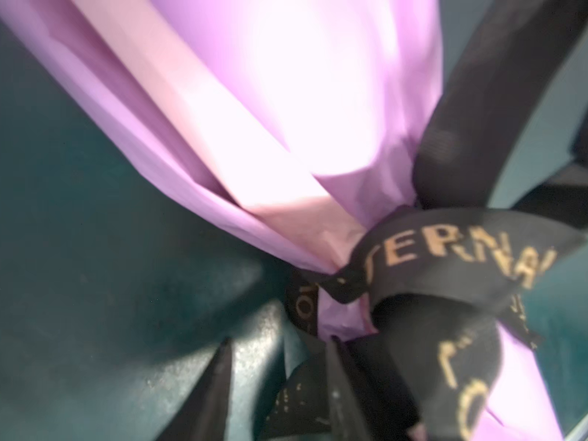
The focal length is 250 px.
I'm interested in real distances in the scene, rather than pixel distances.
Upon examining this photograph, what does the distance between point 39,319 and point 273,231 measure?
0.102 m

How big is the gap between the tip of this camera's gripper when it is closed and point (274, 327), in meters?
0.035

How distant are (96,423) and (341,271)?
0.122 meters

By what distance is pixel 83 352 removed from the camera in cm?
10.0

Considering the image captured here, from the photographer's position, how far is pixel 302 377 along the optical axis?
10.8 cm

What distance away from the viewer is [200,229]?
11.5 cm

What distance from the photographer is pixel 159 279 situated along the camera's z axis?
0.359ft

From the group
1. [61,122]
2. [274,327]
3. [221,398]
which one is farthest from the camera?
[274,327]

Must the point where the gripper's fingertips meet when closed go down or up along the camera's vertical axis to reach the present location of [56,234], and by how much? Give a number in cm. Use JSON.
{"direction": "up", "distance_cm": 4.4}

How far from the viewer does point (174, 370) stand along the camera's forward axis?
0.113 metres

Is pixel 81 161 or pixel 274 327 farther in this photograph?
pixel 274 327

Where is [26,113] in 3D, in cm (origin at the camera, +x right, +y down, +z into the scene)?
(-10.6, -4.0, 9.1)

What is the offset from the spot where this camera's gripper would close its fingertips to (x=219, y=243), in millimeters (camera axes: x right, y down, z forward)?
(-30, -39, 24)

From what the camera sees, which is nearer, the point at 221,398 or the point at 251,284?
the point at 221,398

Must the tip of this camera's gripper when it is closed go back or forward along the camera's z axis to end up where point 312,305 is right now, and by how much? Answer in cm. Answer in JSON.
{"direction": "forward", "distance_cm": 3.2}

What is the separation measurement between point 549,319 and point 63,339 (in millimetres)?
319

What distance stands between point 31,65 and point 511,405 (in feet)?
0.859

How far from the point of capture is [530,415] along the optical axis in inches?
5.38

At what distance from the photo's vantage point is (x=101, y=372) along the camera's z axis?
103 millimetres

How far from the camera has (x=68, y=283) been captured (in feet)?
0.320

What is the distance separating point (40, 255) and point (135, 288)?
3.7 cm

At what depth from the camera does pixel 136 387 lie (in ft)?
0.354

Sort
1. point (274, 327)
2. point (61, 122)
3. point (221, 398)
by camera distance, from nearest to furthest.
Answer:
point (221, 398)
point (61, 122)
point (274, 327)

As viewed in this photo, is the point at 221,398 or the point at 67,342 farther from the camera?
the point at 67,342

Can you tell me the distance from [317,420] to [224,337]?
0.173 feet

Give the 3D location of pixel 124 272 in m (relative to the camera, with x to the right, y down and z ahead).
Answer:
(-0.074, 0.022, 0.105)

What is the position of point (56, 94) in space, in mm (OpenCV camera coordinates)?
(-96, -48, 94)
